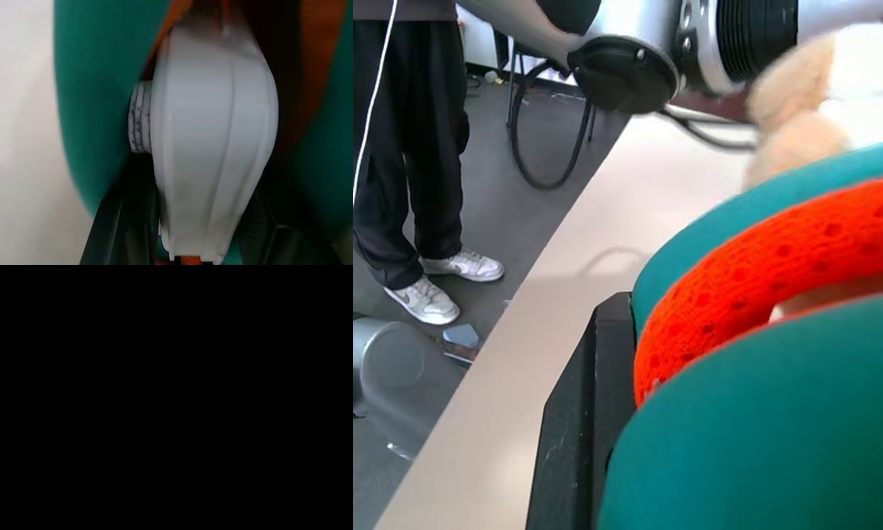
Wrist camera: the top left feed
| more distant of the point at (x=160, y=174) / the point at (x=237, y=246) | the point at (x=237, y=246) |
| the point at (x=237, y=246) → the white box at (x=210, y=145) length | 49 millimetres |
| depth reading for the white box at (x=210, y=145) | 54 millimetres |
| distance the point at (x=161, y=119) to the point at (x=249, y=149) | 20 millimetres |
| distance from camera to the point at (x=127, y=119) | 64 millimetres |
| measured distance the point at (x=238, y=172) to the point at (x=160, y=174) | 18 millimetres |
